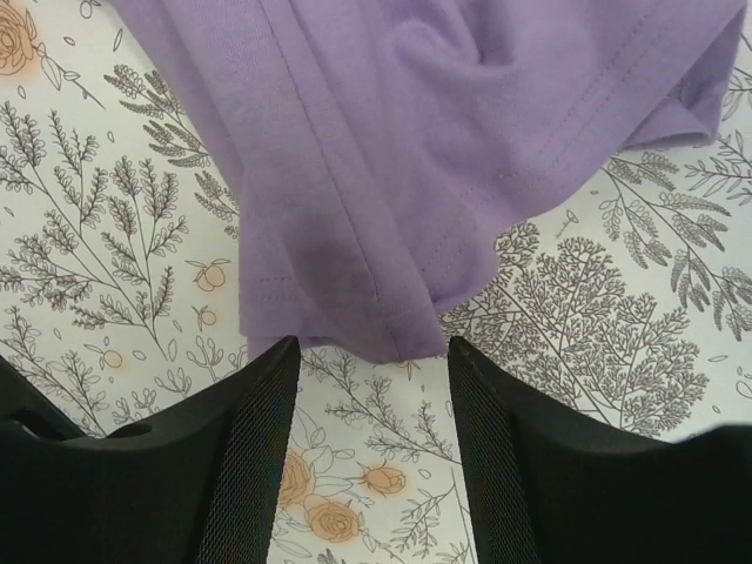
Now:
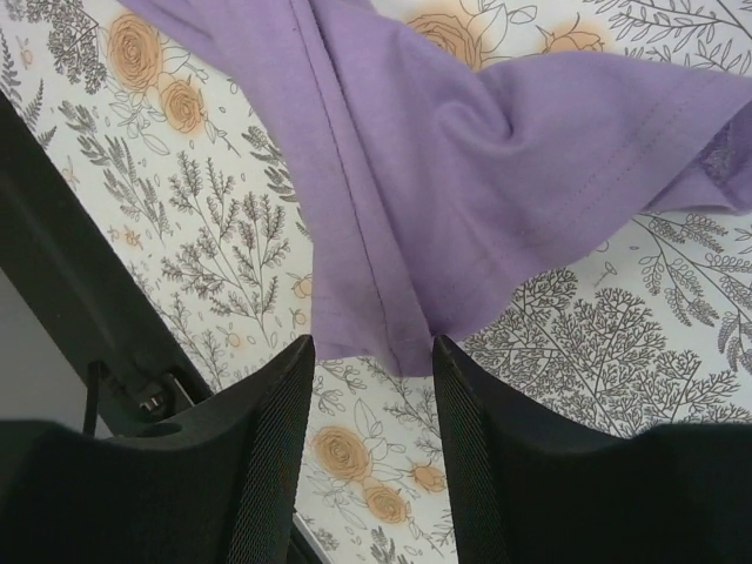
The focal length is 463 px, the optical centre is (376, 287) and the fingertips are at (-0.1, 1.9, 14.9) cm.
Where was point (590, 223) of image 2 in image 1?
[573, 161]
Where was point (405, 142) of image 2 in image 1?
[369, 65]
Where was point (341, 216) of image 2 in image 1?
[302, 158]
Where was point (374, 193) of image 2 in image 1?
[343, 126]
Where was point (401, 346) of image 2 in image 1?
[401, 321]
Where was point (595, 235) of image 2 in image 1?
[577, 174]
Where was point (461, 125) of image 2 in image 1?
[426, 48]
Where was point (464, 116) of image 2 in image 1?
[428, 39]
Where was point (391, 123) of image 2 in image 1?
[351, 39]
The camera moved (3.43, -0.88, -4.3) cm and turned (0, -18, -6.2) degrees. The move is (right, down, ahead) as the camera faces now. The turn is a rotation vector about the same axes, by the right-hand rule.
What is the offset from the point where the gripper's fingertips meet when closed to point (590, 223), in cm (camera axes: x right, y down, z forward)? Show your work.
In image 1: (573, 161)
Lens distortion: small
Without the rotation = (573, 161) rotated by (0, 18, 6.2) degrees = (796, 169)
Parallax in x = 796 - 590 = 206 px
Pixels from centre = 796 - 376 = 420 px
Depth = (focal length * move right - pixels from centre * move ahead) / parallax = (463 * 3.43 - 420 * (-4.3)) / 206 = (1588.09 - (-1806)) / 206 = 3394.09 / 206 = 16.5 cm
Right of the camera = (x - centre x) * depth / focal length = (590 - 376) * 16.5 / 463 = 7.6 cm
Down from the camera = (y - centre y) * depth / focal length = (223 - 287) * 16.5 / 463 = -2.3 cm
From the fingertips = (right, down, depth) - fingertips = (7.6, -2.3, 16.5) - (-0.1, 1.9, 14.9) = (7.7, -4.2, 1.6) cm
Between the fingers? no
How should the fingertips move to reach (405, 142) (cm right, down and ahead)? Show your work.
In image 1: (369, 65)
Lens distortion: small
Without the rotation = (369, 65) rotated by (0, 18, 6.2) degrees = (545, 62)
Parallax in x = 545 - 405 = 140 px
Pixels from centre = 545 - 376 = 169 px
Depth = (focal length * move right - pixels from centre * move ahead) / parallax = (463 * 3.43 - 169 * (-4.3)) / 140 = (1588.09 - (-726.7)) / 140 = 2314.79 / 140 = 16.5 cm
Right of the camera = (x - centre x) * depth / focal length = (405 - 376) * 16.5 / 463 = 1.0 cm
Down from the camera = (y - centre y) * depth / focal length = (142 - 287) * 16.5 / 463 = -5.2 cm
From the fingertips = (right, down, depth) - fingertips = (1.0, -5.2, 16.5) - (-0.1, 1.9, 14.9) = (1.1, -7.1, 1.6) cm
Between the fingers? no
